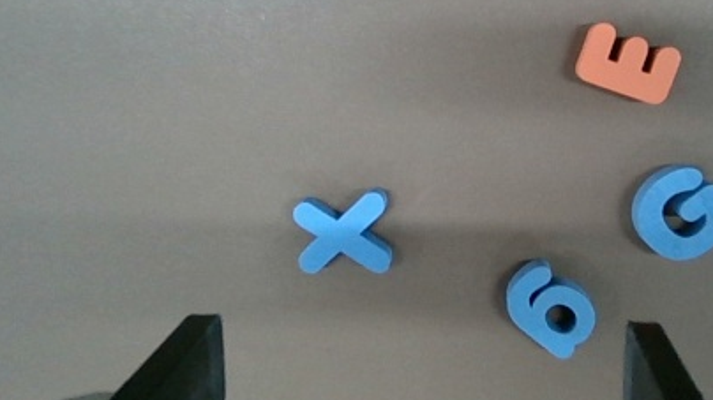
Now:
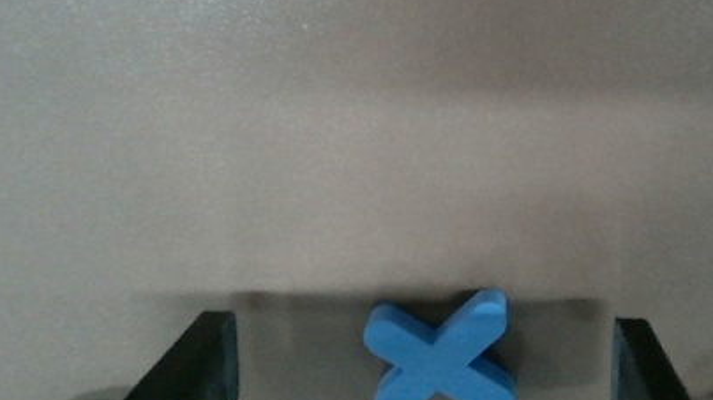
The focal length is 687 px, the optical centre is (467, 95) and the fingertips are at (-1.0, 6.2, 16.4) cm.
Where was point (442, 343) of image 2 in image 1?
[344, 219]
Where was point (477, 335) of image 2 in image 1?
[366, 214]
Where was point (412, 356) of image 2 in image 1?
[323, 227]
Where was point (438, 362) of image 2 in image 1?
[341, 231]
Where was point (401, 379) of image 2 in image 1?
[316, 243]
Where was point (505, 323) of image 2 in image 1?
[384, 207]
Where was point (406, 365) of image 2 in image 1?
[320, 233]
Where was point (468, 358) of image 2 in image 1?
[360, 229]
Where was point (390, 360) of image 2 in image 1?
[310, 229]
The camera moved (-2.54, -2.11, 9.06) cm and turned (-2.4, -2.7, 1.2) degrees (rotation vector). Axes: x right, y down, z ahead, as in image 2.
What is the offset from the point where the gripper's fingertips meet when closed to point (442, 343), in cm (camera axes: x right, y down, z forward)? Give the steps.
Same point in image 1: (344, 219)
Lens distortion: small
Without the rotation = (344, 219) rotated by (2.4, 2.7, -1.2) degrees = (380, 191)
Disparity in y = 191 − 343 = -152 px
Pixels from centre = 191 − 95 = 96 px
Depth = (focal length × move down − pixels from centre × move ahead) / disparity = (687 × (-2.11) − 96 × 9.06) / (-152) = (-1449.57 − 869.76) / (-152) = -2319.33 / (-152) = 15.3 cm
Right of the camera = (x − centre x) × depth / focal length = (442 − 467) × 15.3 / 687 = -0.6 cm
Down from the camera = (y − centre y) × depth / focal length = (343 − 95) × 15.3 / 687 = 5.5 cm
From the fingertips = (right, down, depth) − fingertips = (-0.6, 5.5, 15.3) − (-1.0, 6.2, 16.4) = (0.4, -0.7, -1.1) cm
Between the fingers? yes
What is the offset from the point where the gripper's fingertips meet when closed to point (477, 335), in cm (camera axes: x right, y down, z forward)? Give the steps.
Same point in image 1: (366, 214)
Lens distortion: small
Without the rotation = (366, 214) rotated by (2.4, 2.7, -1.2) degrees = (402, 186)
Disparity in y = 186 − 335 = -149 px
Pixels from centre = 186 − 95 = 91 px
Depth = (focal length × move down − pixels from centre × move ahead) / disparity = (687 × (-2.11) − 91 × 9.06) / (-149) = (-1449.57 − 824.46) / (-149) = -2274.03 / (-149) = 15.3 cm
Right of the camera = (x − centre x) × depth / focal length = (477 − 467) × 15.3 / 687 = 0.2 cm
Down from the camera = (y − centre y) × depth / focal length = (335 − 95) × 15.3 / 687 = 5.3 cm
From the fingertips = (right, down, depth) − fingertips = (0.2, 5.3, 15.3) − (-1.0, 6.2, 16.4) = (1.2, -0.9, -1.1) cm
Between the fingers? yes
